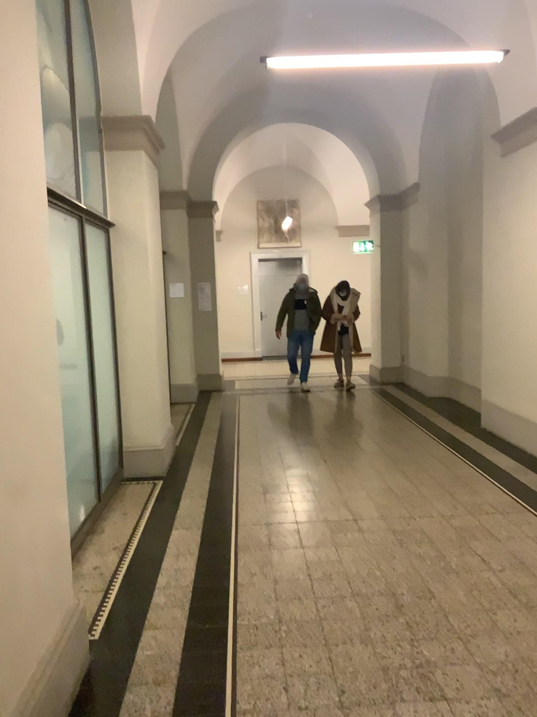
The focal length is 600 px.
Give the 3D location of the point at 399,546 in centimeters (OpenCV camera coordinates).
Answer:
(80, 118, 361)

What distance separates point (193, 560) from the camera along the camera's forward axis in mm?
3512

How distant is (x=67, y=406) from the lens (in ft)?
12.6

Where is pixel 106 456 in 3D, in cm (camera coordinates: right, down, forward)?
(-131, 86, 486)

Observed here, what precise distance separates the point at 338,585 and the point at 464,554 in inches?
32.5

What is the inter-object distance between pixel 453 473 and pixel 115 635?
3.07 m

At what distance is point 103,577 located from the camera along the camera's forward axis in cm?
332

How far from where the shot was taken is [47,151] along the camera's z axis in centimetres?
378

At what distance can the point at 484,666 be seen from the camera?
2.45 metres

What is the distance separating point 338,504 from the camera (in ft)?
14.1

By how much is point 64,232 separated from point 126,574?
211 cm

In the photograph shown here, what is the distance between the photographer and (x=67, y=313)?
380cm

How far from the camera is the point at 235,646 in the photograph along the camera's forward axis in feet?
8.71

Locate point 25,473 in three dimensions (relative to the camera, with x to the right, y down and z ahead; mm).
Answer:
(-815, 413, 2008)

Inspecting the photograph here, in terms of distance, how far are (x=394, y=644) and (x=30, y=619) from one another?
155 cm

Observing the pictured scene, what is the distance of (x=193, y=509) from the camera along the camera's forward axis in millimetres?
4297

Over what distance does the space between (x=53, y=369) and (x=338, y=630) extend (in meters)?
1.76
